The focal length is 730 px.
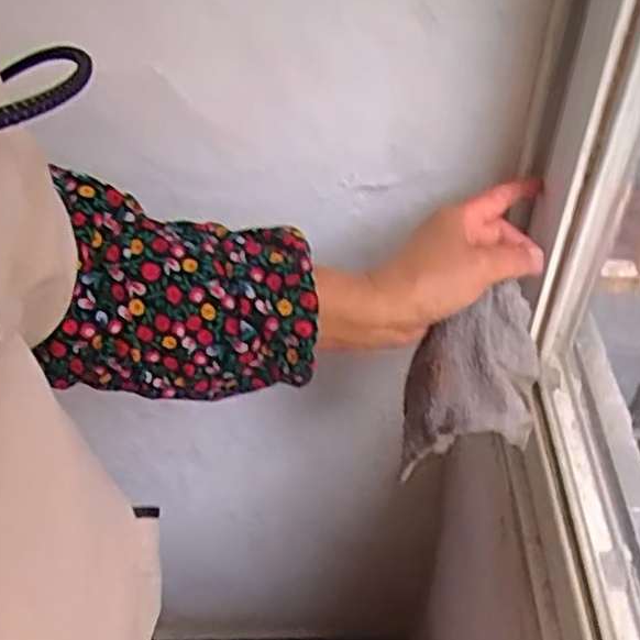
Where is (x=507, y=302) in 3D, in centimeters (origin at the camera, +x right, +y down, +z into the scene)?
(10.7, -1.0, 42.2)

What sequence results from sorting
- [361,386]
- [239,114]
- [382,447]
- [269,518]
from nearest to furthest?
1. [239,114]
2. [361,386]
3. [382,447]
4. [269,518]

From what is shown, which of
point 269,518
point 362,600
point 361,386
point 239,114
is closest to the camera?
point 239,114

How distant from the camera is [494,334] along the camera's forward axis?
42.0cm

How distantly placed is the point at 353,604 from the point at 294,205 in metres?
0.707

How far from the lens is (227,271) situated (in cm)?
40.7

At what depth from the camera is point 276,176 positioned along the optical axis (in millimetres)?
497

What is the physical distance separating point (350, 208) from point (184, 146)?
0.124 metres

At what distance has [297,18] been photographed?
416 millimetres

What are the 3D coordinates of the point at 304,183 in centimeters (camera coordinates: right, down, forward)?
(-1.1, -9.4, 50.2)

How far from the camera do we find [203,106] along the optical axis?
455 mm

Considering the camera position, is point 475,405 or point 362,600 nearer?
point 475,405

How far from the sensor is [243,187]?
0.498 meters

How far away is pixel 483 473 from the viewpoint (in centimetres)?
73.9

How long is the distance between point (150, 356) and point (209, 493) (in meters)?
0.469

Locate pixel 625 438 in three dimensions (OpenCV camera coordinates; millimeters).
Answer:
(239, 93, 580)

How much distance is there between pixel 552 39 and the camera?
0.473 m

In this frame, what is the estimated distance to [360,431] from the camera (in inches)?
29.38

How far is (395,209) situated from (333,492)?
1.387 feet

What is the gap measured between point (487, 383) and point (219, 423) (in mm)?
389

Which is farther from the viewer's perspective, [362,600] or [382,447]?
[362,600]

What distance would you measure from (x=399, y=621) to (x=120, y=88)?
84.0 cm

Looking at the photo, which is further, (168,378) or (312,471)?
(312,471)
